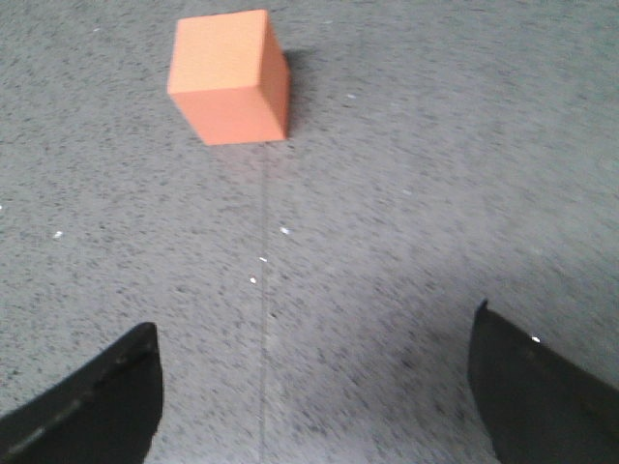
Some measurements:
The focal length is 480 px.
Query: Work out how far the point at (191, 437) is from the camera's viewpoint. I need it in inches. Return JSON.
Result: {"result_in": 10.9}
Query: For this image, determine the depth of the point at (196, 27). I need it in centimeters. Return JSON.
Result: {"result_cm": 31.6}
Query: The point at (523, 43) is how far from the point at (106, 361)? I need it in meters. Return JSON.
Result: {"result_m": 0.344}
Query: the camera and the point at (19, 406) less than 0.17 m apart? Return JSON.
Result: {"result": false}
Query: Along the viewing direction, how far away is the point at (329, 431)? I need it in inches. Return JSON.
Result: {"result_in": 10.4}
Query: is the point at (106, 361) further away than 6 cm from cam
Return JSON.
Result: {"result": true}
